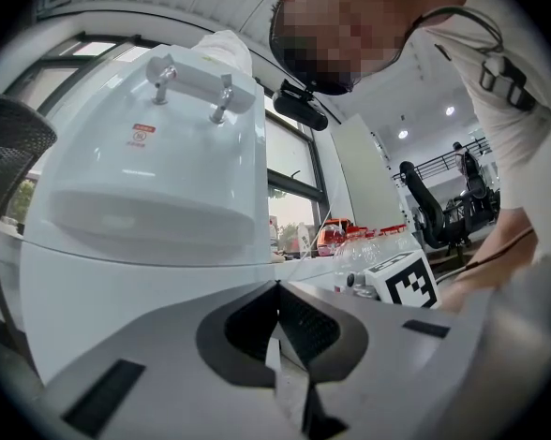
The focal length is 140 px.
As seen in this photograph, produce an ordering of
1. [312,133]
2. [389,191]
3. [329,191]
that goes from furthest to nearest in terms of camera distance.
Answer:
1. [312,133]
2. [329,191]
3. [389,191]

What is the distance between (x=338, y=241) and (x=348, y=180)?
0.700 m

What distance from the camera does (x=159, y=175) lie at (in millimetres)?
140

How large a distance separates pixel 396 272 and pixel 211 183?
242 millimetres

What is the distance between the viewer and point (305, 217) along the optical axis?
1.436 meters

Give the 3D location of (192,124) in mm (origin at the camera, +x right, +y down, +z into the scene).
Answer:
(-135, -153, 180)

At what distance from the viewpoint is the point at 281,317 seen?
100mm

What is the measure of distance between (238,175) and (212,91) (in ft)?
0.636

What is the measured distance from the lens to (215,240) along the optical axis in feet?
0.452

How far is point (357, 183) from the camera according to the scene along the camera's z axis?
125.2 centimetres

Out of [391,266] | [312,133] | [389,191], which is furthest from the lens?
[312,133]

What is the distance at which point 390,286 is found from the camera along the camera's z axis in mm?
103

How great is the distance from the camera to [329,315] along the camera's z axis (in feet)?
0.198

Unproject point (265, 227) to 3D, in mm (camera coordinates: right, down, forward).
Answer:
(-14, 11, 194)

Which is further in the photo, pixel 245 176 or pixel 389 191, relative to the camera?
pixel 389 191

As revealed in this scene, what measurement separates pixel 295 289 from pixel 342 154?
168.1 centimetres

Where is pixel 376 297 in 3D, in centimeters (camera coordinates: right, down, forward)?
(10.4, 8.1, 11.9)

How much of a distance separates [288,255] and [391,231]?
69.9 cm

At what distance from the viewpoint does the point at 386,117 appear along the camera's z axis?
6.770 feet

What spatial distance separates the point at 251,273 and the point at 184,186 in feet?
0.453

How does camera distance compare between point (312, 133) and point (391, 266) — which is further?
point (312, 133)

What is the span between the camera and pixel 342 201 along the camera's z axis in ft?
4.375

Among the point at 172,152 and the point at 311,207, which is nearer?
the point at 172,152
